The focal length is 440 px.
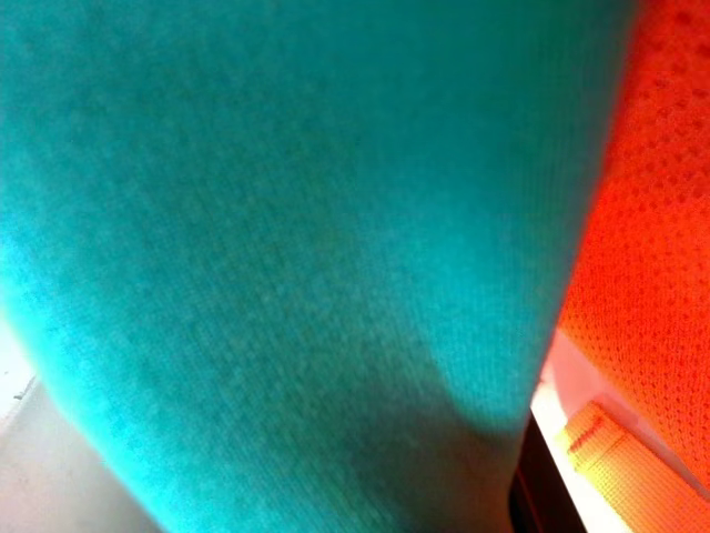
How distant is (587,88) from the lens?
0.062 m

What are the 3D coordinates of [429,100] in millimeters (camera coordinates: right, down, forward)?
(11, -22, 57)

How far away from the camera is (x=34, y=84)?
0.161 ft

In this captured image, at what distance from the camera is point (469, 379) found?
0.062 metres

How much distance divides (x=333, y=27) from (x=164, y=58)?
0.067 feet

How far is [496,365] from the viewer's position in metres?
0.062

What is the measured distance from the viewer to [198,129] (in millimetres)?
54

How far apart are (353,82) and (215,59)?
0.055 feet

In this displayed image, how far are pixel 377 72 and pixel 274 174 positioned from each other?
0.72 inches

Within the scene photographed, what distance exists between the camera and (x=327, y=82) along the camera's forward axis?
5.5 centimetres

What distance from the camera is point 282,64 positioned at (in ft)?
0.175

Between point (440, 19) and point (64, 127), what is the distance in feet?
0.154

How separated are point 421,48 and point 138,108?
0.116 feet

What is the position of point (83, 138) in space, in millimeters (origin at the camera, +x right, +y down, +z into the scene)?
(-31, -15, 51)

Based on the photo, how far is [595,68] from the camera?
61 mm

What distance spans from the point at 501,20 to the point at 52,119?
2.19 inches

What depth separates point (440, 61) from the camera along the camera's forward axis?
5.5 centimetres

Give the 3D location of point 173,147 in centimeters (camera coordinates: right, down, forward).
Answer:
(-2.1, -1.5, 5.3)
